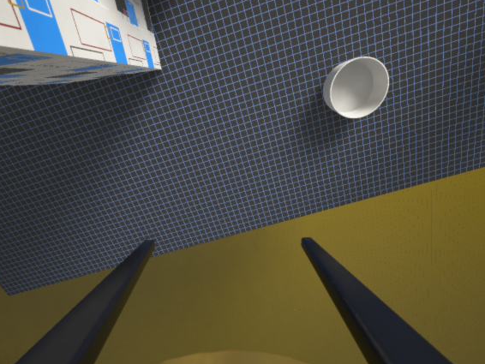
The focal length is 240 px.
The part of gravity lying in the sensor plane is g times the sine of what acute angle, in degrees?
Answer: 24
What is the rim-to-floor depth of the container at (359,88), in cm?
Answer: 2.4
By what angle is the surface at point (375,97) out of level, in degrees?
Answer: 84
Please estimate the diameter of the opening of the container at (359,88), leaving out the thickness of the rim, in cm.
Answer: 6.1
